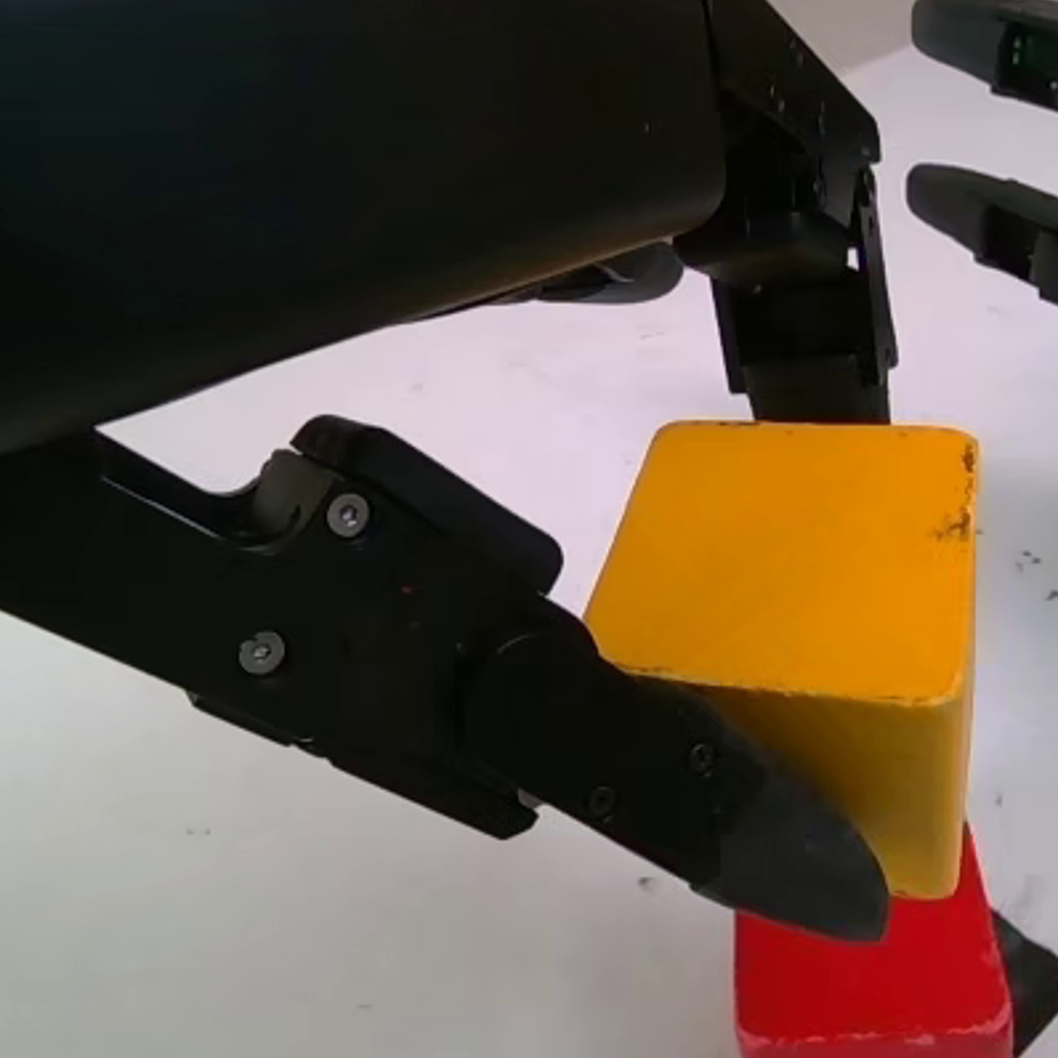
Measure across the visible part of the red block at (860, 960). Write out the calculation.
Physical size ≈ 4.5 cm
Edges: (735, 960), (1003, 960)
Size in pixels = 1003 - 735 = 268 px
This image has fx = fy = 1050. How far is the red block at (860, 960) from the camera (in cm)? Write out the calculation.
Depth = focal length × physical size / size in pixels = 1050 × 4.5 / 268 = 17.6 cm
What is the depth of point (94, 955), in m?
0.232
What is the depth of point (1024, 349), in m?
0.344
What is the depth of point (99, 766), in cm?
26.2
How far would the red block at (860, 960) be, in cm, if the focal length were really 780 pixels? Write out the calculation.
Depth = focal length × physical size / size in pixels = 780 × 4.5 / 268 = 13.1 cm
